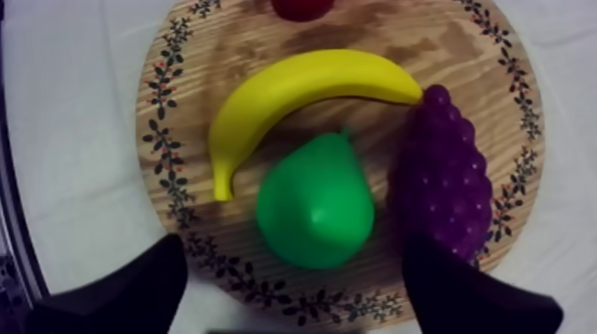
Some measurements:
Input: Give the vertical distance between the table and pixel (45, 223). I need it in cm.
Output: 0.0
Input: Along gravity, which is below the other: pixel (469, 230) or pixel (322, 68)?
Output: pixel (322, 68)
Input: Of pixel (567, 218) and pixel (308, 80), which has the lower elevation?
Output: pixel (567, 218)
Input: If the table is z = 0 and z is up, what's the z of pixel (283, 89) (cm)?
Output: 3.0
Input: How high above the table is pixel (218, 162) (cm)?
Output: 2.0
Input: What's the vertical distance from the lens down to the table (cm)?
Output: 22.2
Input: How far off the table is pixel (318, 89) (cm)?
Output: 2.7
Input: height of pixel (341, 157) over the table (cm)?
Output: 4.4
